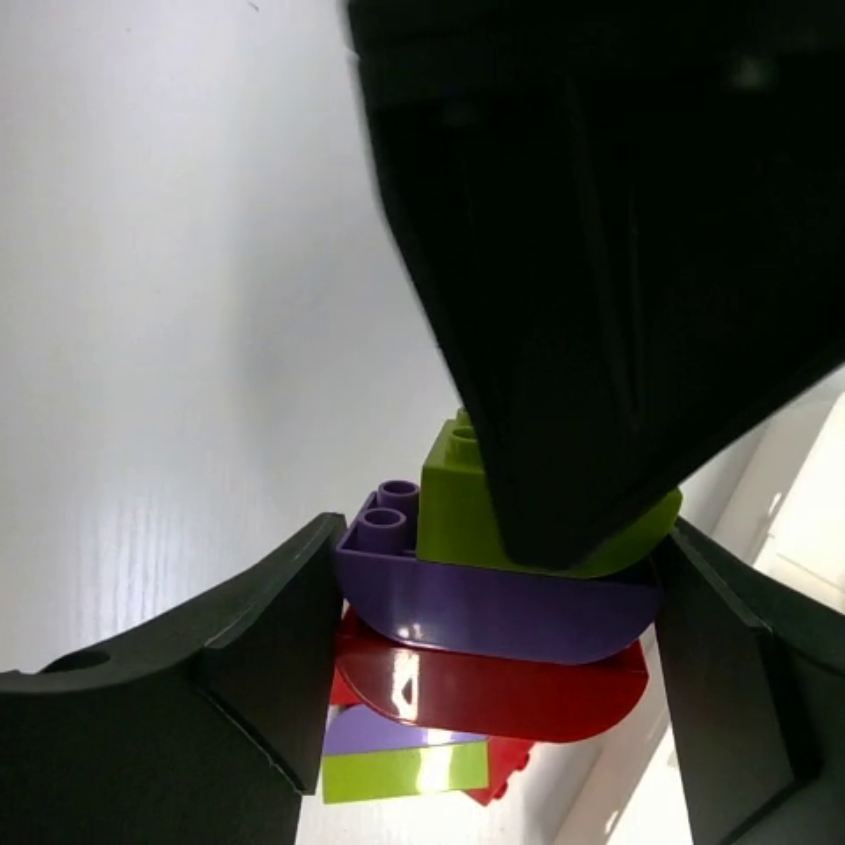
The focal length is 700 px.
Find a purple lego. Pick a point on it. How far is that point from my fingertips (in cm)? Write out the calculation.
Where the fingertips would meet: at (498, 532), depth ≈ 14.9 cm
Purple lego: at (418, 602), depth ≈ 12.9 cm
Forward = object depth - fingertip depth = 12.9 - 14.9 = -2.0 cm
Right of the fingertips ≈ -1.5 cm
Down from the fingertips ≈ 1.1 cm
Total distance = √(forward² + right² + down²) = √((-2.0)² + (-1.5)² + 1.1²) = 2.7 cm
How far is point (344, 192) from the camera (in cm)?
31.7
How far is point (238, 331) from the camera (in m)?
0.312
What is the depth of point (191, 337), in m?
0.309
